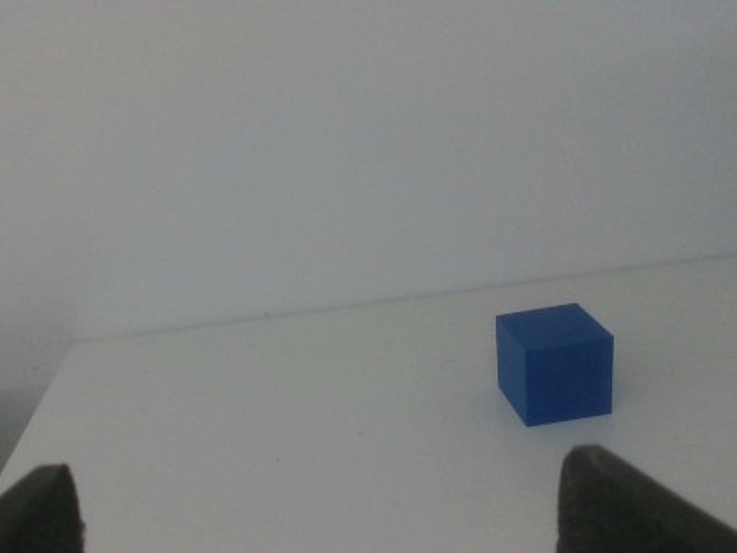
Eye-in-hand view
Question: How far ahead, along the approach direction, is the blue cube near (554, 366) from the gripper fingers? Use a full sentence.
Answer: The blue cube near (554, 366) lies ahead of the gripper tips, along the gripper axis, by 0.286 m.

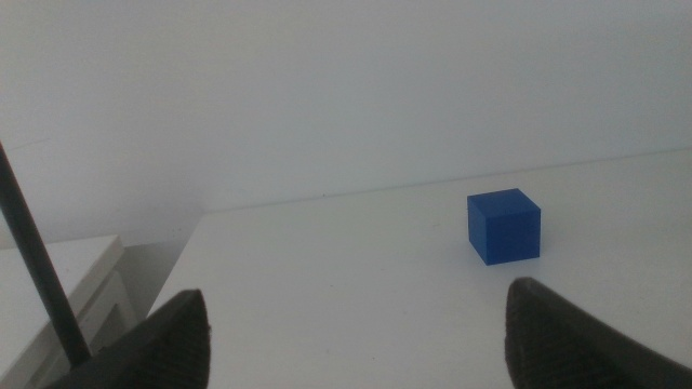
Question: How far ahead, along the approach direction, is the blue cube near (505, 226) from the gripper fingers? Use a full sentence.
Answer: The blue cube near (505, 226) lies ahead of the gripper tips, along the gripper axis, by 0.286 m.

